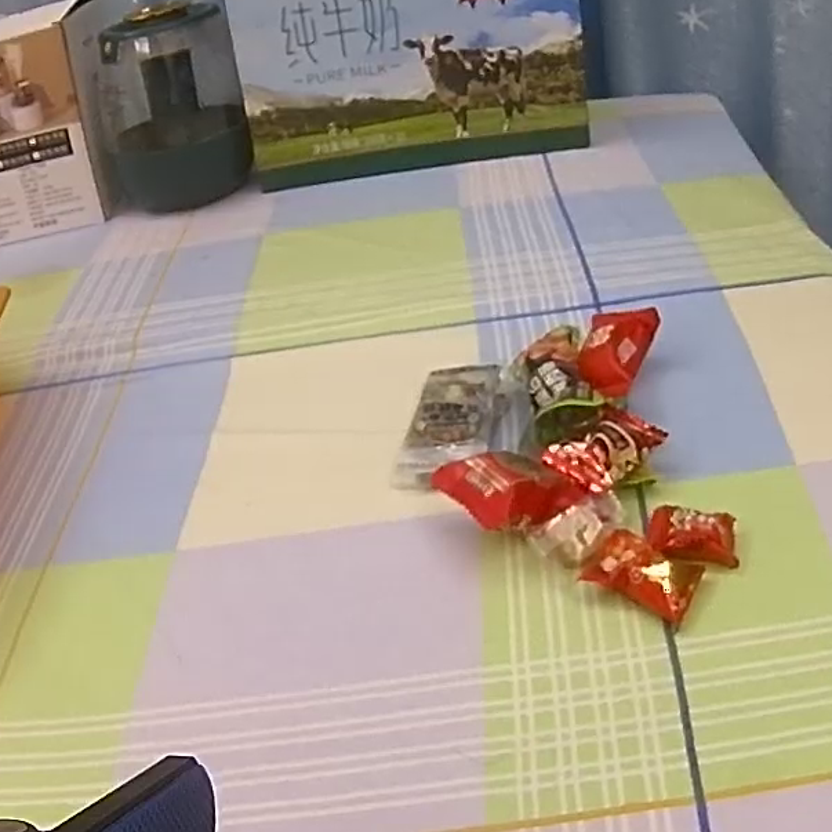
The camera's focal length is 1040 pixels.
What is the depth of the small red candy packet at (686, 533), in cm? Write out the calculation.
True size ≈ 3.8 cm
Edge pixels: (646, 528), (735, 541)
Size in the image = √((735 − 646)² + (541 − 528)²) = 90 px
Depth = focal length × true size / size in the image = 1040 × 3.8 / 90 = 43.9 cm
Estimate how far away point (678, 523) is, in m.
0.434
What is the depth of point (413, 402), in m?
0.551
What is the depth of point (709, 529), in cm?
42.9
